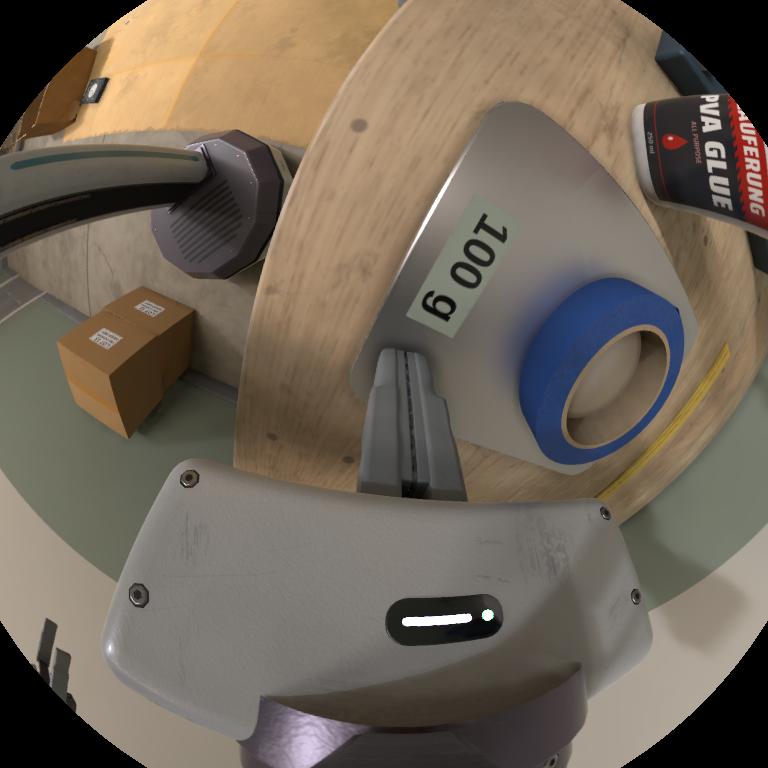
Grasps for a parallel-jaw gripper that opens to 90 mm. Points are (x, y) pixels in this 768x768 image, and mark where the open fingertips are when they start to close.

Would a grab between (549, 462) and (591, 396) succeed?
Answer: Yes

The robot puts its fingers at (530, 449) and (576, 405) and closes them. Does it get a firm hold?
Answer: Yes

